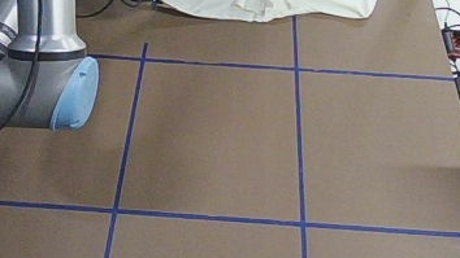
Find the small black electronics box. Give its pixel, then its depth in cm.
(454, 39), 137.7 cm
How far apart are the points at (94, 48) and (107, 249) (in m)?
0.53
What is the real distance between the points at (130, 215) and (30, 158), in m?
0.27
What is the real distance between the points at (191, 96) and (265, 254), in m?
0.41
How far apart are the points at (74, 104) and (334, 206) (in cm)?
61.4
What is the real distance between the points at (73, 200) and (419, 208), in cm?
74.0
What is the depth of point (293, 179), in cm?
106.0
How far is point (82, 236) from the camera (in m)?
0.99
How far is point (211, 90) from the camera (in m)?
1.20
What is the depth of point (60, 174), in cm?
106.6
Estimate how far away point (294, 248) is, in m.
0.98
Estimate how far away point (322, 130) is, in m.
1.13
